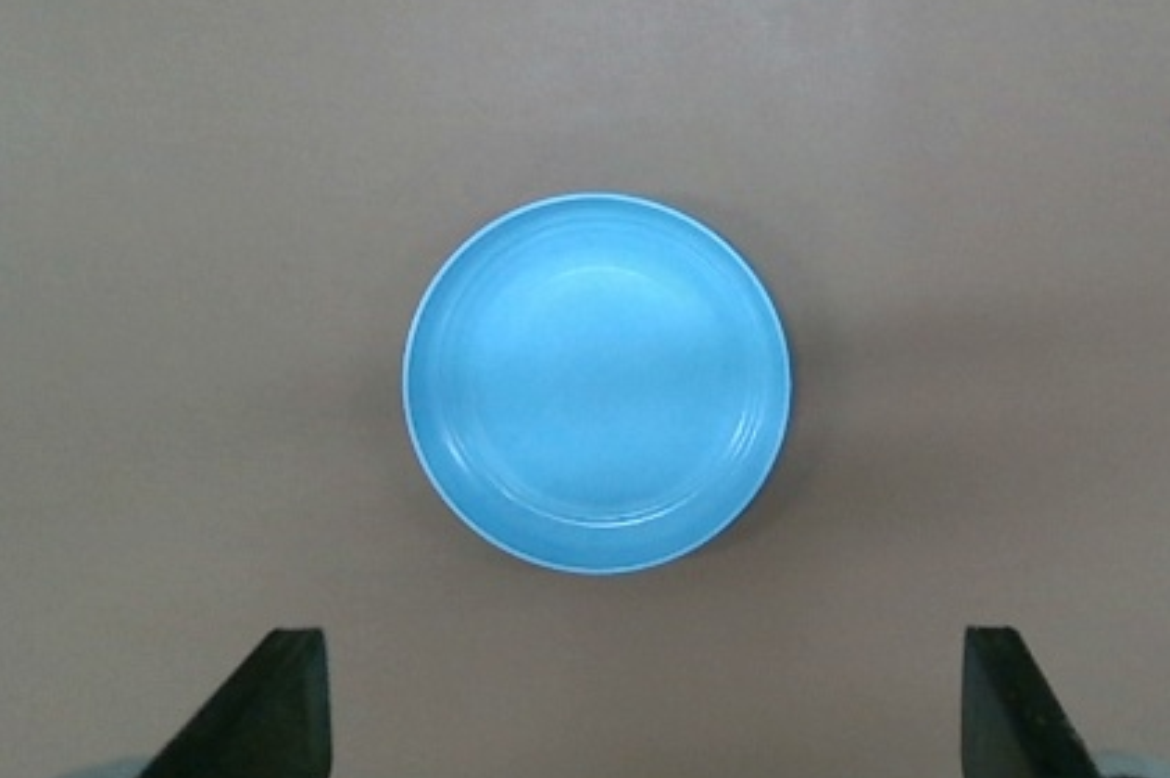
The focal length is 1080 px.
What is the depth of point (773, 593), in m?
0.59
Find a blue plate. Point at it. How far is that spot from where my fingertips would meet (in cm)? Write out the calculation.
Where the fingertips would meet: at (649, 649), depth ≈ 16.4 cm
Blue plate: at (593, 343), depth ≈ 57.0 cm
Ahead = object depth - fingertip depth = 57.0 - 16.4 = 40.6 cm
Right of the fingertips ≈ -5.5 cm
Down from the fingertips ≈ -0.9 cm
Straight-line distance = sqrt(ahead^2 + right^2 + down^2) = sqrt(40.6^2 + (-5.5)^2 + (-0.9)^2) = 41.0 cm
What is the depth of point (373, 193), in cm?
56.5
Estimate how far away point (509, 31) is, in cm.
55.9
